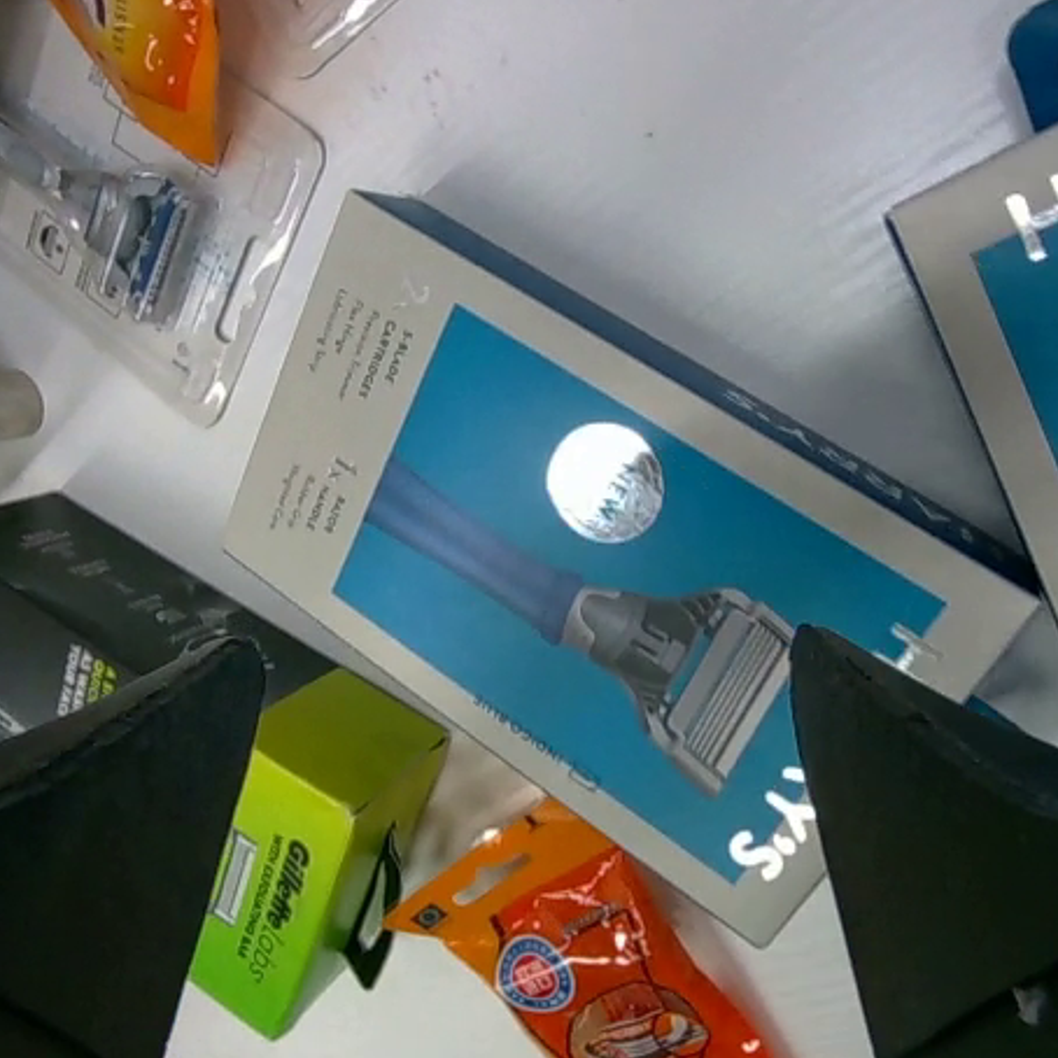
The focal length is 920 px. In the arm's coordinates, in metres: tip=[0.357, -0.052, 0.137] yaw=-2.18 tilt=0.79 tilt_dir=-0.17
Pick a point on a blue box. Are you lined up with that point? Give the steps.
Blue box: at (574, 537)
Spot straight below the gripper: (666, 559)
Gap right in the picture: about -0.024 m
Gap up in the picture: about 0.004 m
Picture right, in the arm's axes = (cos(yaw), sin(yaw)) = (cos(-2.18), sin(-2.18)) = (-0.572, -0.820)
Picture up, in the arm's axes = (-sin(yaw), cos(yaw)) = (0.820, -0.572)
Move = gap right * picture right + gap up * picture up = -0.024 * (-0.572, -0.820) + 0.004 * (0.820, -0.572) = (0.017, 0.017) m
Target = tip + move = (0.357, -0.052) + (0.017, 0.017) = (0.374, -0.035) m
Length of the move = sqrt(0.017^2 + 0.017^2) = 0.024 m
Lined up (within 0.02 m)? 0.024 >= 0.02, so no
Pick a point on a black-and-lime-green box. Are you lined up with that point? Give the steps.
Black-and-lime-green box: at (346, 765)
Spot straight below the gripper: (666, 559)
Gap right in the picture: about -0.095 m
Gap up in the picture: about -0.066 m
Picture right, in the arm's axes = (cos(yaw), sin(yaw)) = (cos(-2.18), sin(-2.18)) = (-0.572, -0.820)
Picture up, in the arm's axes = (-sin(yaw), cos(yaw)) = (0.820, -0.572)
Move = gap right * picture right + gap up * picture up = -0.095 * (-0.572, -0.820) + (-0.066) * (0.820, -0.572) = (0.000, 0.116) m
Target = tip + move = (0.357, -0.052) + (0.000, 0.116) = (0.357, 0.064) m
Length of the move = sqrt(0.000^2 + 0.116^2) = 0.116 m
Lined up (within 0.02 m)? 0.116 >= 0.02, so no
